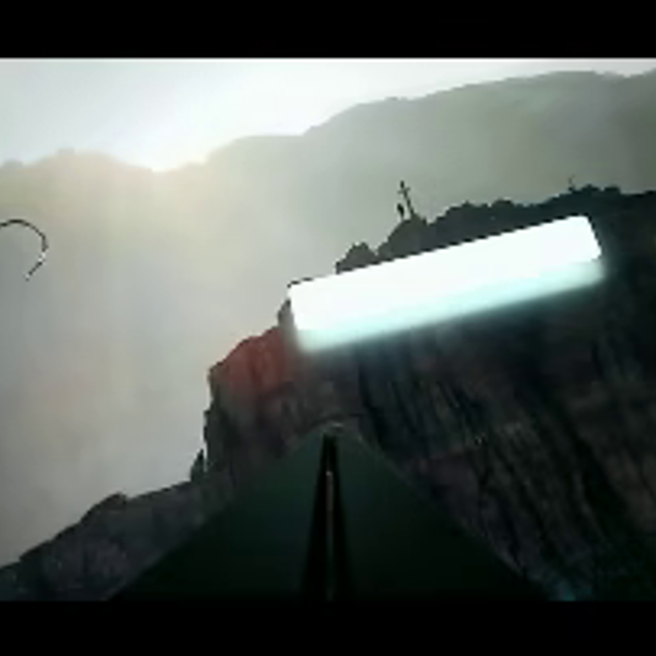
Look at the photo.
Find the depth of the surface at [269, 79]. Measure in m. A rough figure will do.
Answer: 0.65 metres
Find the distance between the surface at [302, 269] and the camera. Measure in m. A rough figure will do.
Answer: 0.60 metres
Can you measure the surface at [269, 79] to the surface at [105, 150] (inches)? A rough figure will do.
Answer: 6 inches
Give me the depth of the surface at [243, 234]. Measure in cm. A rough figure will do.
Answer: 61 centimetres
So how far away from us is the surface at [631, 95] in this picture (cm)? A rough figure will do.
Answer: 66 centimetres
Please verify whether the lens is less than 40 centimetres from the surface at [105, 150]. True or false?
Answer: false
